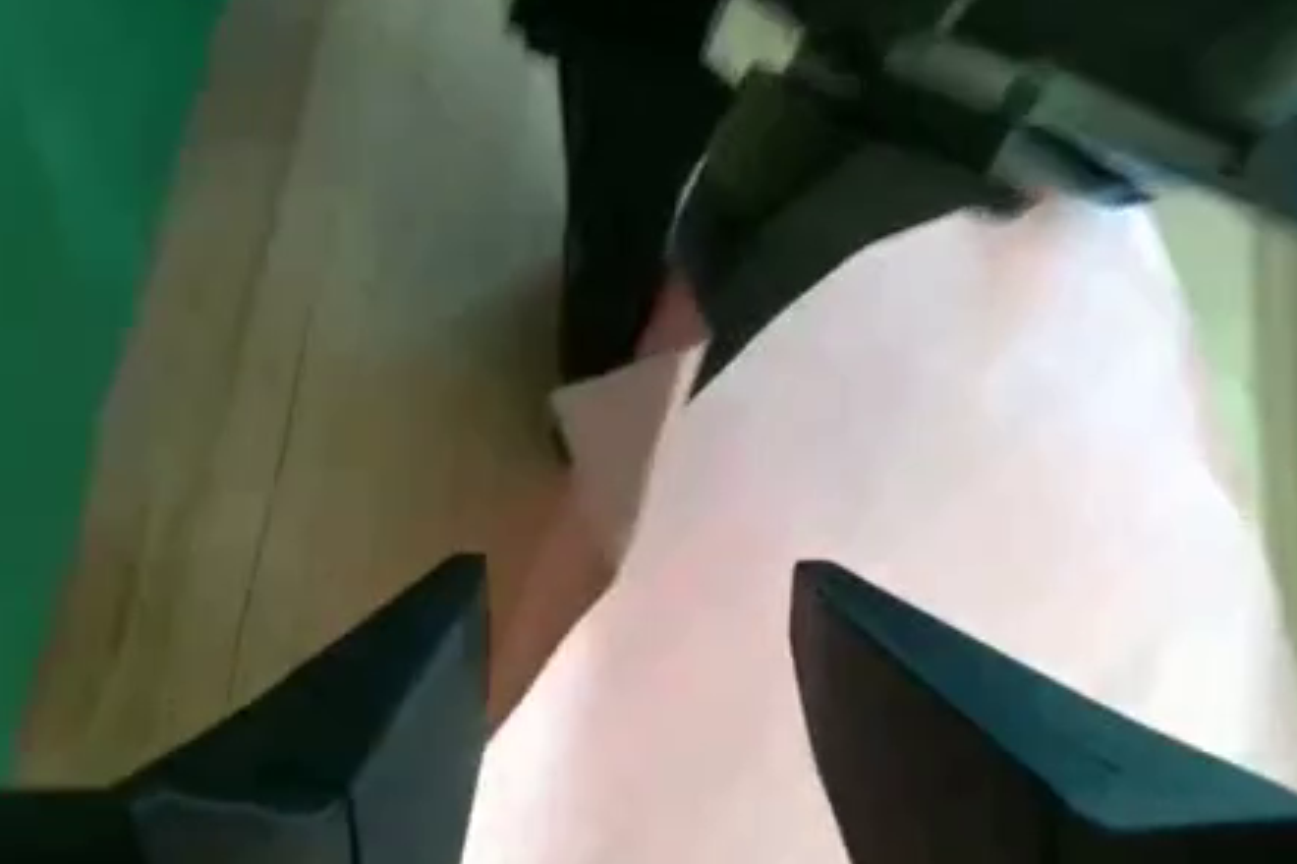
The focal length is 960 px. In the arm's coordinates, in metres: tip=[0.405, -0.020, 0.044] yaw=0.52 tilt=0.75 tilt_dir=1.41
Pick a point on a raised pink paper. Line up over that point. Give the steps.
Raised pink paper: pixel (909, 408)
Spot straight below the gripper: (448, 606)
Offset right in the picture ≈ 0.117 m
Offset up in the picture ≈ 0.048 m
Picture right, in the arm's axes = (cos(yaw), sin(yaw)) = (cos(0.52), sin(0.52)) = (0.868, 0.497)
Picture up, in the arm's axes = (-sin(yaw), cos(yaw)) = (-0.497, 0.868)
Move = offset right × picture right + offset up × picture up = 0.117 × (0.868, 0.497) + 0.048 × (-0.497, 0.868) = (0.078, 0.100) m
Target = tip + move = (0.405, -0.020) + (0.078, 0.100) = (0.483, 0.080) m
Length of the move = √(0.078² + 0.100²) = 0.127 m
Lined up to begin with (within 0.02 m)? 0.127 ≥ 0.02, so no
